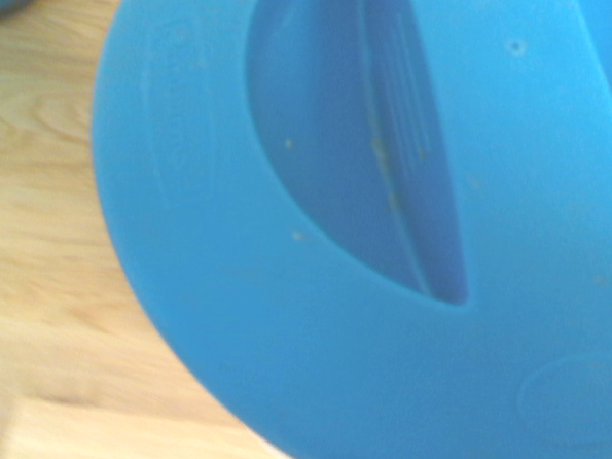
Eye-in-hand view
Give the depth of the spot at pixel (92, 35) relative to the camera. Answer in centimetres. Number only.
54.4
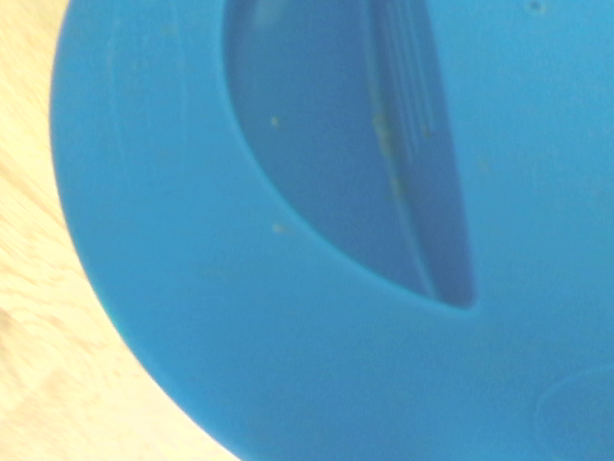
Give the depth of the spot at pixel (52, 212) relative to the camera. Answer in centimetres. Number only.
34.9
